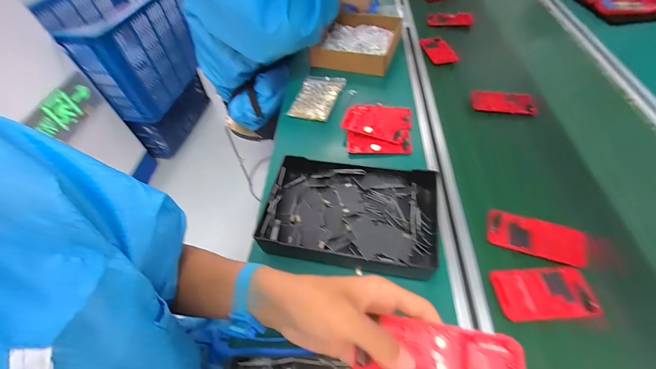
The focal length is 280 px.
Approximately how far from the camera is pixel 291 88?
0.805 metres

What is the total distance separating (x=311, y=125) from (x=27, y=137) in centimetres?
46.1

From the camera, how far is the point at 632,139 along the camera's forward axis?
57.0cm

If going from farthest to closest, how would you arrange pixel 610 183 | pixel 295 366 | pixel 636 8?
pixel 636 8 > pixel 610 183 > pixel 295 366

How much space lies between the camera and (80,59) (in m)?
1.049

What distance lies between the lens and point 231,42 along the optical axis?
0.691 m

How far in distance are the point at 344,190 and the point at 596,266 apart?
37.1 cm

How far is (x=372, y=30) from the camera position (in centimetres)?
82.5

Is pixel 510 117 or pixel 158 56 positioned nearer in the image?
pixel 510 117

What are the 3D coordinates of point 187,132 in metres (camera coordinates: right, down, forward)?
(-0.801, -0.299, 1.596)

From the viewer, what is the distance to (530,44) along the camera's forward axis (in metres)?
0.842

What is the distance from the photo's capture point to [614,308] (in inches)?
15.07

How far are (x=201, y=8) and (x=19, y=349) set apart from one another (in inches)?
29.57

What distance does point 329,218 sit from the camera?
1.349 ft

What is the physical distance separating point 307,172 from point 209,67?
1.771ft

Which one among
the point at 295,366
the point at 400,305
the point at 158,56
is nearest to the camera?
the point at 400,305

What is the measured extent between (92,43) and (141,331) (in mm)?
1213

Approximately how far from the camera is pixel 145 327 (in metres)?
0.236

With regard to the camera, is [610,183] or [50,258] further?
[610,183]

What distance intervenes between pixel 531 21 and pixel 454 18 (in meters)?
0.241

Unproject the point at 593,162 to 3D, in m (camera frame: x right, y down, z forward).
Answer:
(0.582, -0.047, 0.614)

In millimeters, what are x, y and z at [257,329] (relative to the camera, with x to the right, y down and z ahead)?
(-72, 146, 283)

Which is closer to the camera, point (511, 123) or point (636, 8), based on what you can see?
point (511, 123)
